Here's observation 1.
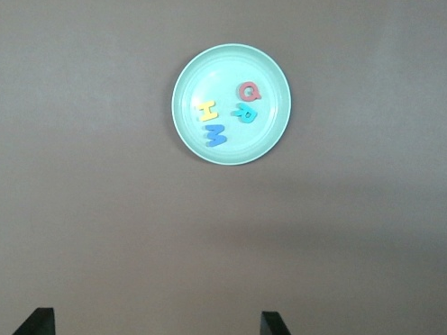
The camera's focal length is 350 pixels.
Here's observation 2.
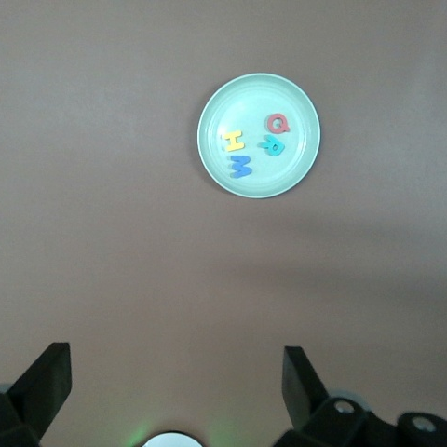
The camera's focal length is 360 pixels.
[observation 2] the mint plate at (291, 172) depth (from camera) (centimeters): 61.1
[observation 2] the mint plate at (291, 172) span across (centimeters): 20.0
